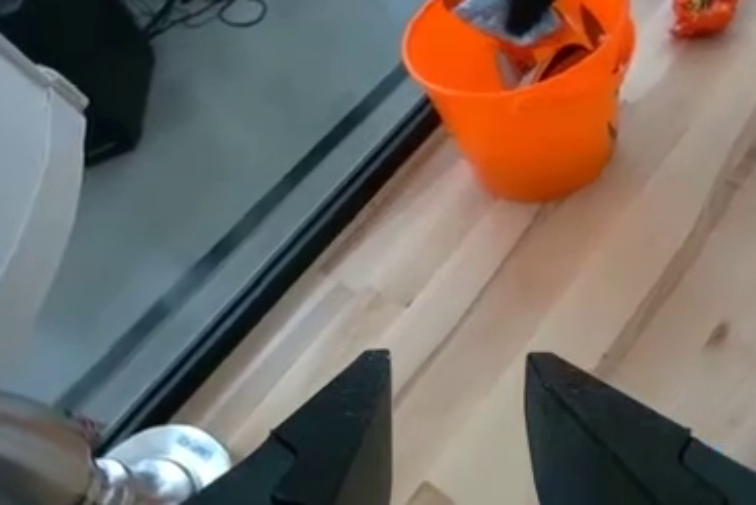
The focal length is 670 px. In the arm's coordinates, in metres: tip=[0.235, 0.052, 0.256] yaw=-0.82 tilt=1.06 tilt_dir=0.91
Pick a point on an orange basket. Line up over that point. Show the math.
Orange basket: at (532, 130)
Spot straight below the gripper: below the image
Gap right in the image ≈ 0.021 m
Gap up in the image ≈ 0.273 m
Image right, in the arm's axes = (cos(yaw), sin(yaw)) = (cos(-0.82), sin(-0.82)) = (0.682, -0.731)
Image up, in the arm's axes = (-sin(yaw), cos(yaw)) = (0.731, 0.682)
Move = gap right × image right + gap up × image up = 0.021 × (0.682, -0.731) + 0.273 × (0.731, 0.682) = (0.214, 0.171) m
New position = tip + move = (0.235, 0.052) + (0.214, 0.171) = (0.449, 0.223) m
Distance to move = √(0.214² + 0.171²) = 0.274 m
Lined up to begin with (within 0.02 m)? 0.274 ≥ 0.02, so no
